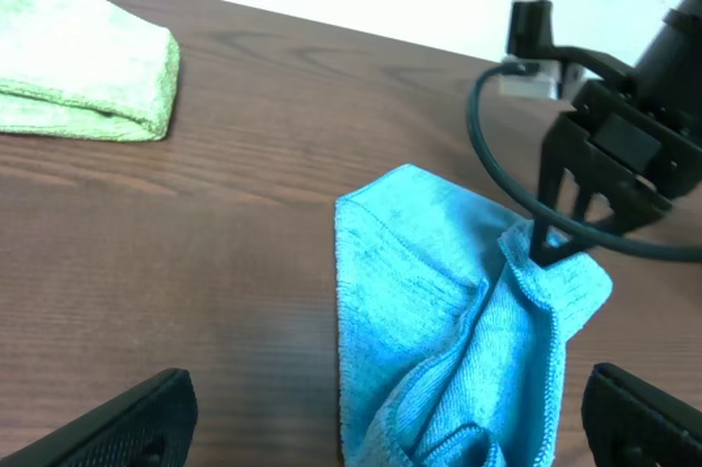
Operator: teleop check: sideways distance from claw to the cloth seen at (461, 318)?
a: left by 5.3 cm
b: right by 5.3 cm
Robot: b
Operator: Quick check: fingertips to the cloth seen at (461, 318), along the approach axis, how far?
a: 16.0 cm
b: 27.9 cm
Robot: a
